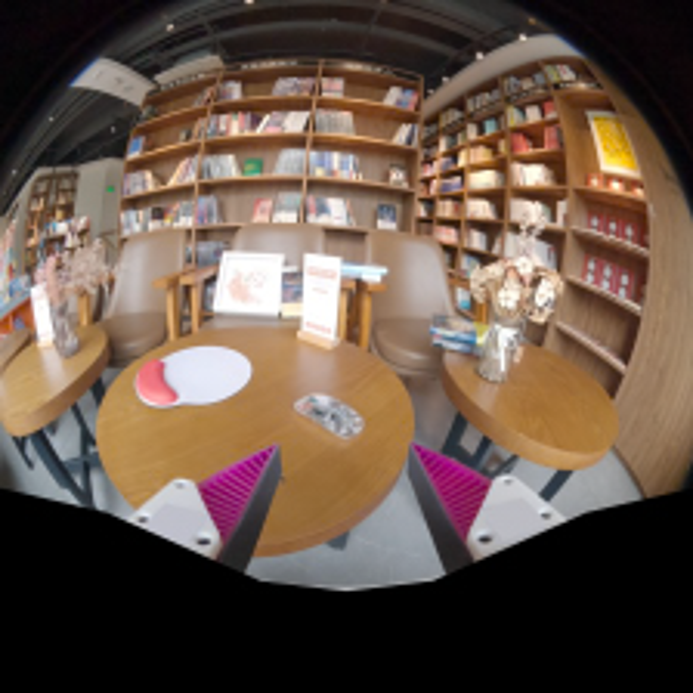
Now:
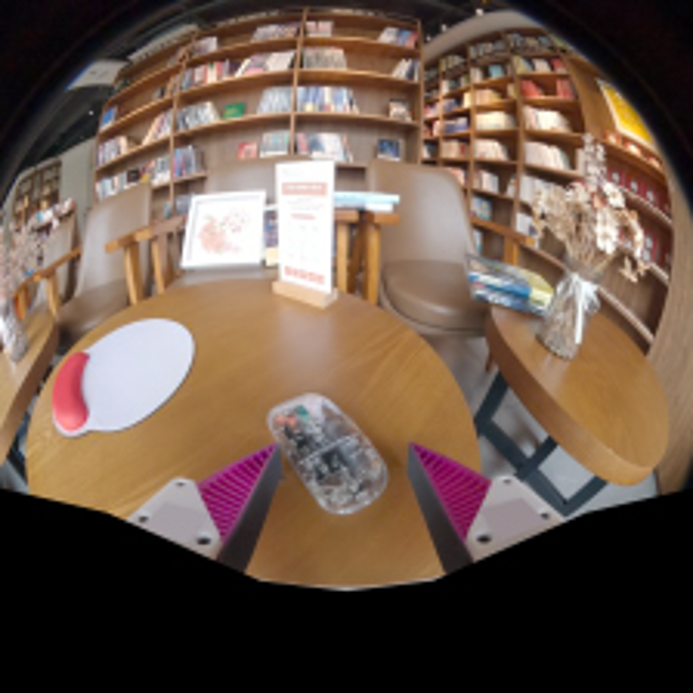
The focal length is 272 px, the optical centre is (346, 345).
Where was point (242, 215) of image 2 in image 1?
[264, 273]
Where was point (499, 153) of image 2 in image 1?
[488, 211]
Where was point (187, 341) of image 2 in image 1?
[246, 362]
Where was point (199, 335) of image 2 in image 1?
[254, 360]
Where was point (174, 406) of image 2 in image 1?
[245, 393]
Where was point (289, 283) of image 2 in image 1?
[308, 332]
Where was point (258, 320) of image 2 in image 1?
[289, 353]
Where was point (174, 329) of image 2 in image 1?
[234, 355]
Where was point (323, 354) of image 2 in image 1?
[330, 373]
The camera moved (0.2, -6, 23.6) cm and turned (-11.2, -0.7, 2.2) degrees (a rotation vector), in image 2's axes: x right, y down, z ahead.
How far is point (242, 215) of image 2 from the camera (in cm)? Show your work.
In image 1: (264, 273)
Lens distortion: too large to triangulate
Estimated depth ≈ 83.6 cm
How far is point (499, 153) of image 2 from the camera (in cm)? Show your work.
In image 1: (488, 211)
Lens distortion: too large to triangulate
Estimated depth ≈ 175.9 cm
